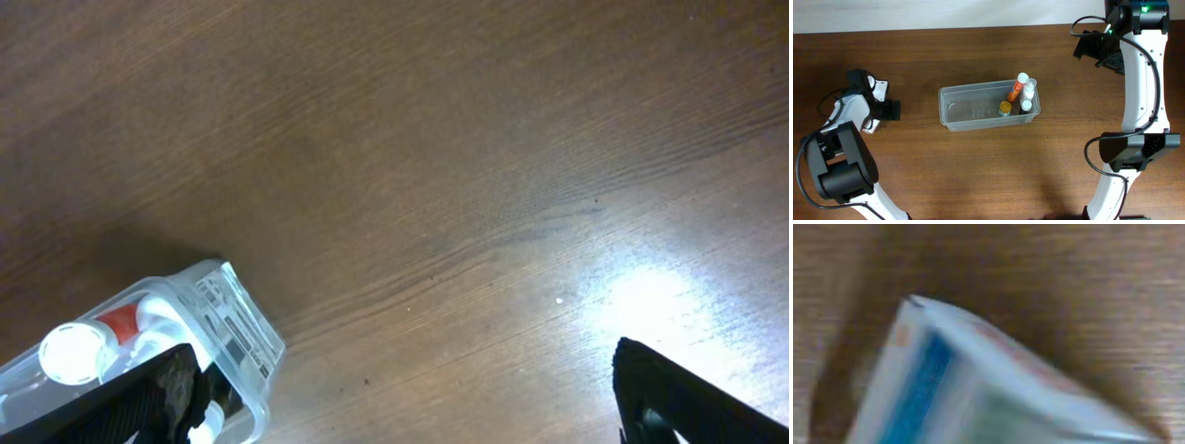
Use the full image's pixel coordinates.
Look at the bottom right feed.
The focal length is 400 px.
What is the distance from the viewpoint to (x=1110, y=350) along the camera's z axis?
99 mm

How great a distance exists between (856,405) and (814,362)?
0.016 metres

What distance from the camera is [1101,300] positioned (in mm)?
97

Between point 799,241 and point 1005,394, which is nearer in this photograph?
point 1005,394

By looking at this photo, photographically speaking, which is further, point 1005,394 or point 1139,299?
point 1139,299

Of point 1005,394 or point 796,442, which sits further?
point 796,442

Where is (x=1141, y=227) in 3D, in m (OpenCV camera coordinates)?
(0.035, -0.025, 0.094)

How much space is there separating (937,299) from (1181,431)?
69mm

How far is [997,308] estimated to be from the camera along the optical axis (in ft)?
0.326

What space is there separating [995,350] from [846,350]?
4.2 cm

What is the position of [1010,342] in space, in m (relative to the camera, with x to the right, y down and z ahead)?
(0.005, 0.002, 0.097)

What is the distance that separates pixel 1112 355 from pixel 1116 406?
0.043 feet

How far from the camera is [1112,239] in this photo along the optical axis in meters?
0.095

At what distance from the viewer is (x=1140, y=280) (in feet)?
0.314

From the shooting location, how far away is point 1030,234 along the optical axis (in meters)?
0.096

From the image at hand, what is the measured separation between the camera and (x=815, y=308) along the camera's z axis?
0.338 feet

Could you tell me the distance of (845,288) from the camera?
102 millimetres

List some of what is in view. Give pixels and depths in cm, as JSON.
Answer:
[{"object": "box", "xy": [976, 443], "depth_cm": 7.6}]
